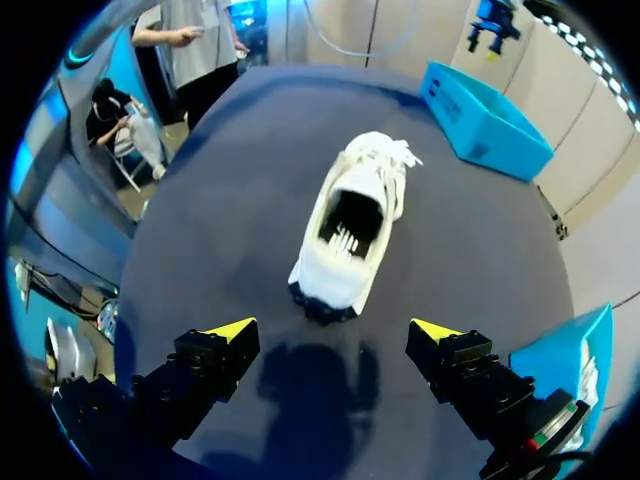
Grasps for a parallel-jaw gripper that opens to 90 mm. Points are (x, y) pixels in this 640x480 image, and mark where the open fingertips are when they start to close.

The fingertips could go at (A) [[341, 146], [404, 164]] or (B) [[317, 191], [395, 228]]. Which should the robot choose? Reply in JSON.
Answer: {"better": "B", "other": "finger_hits_object"}

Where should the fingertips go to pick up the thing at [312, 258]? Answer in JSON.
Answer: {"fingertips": [[318, 188], [395, 223]]}

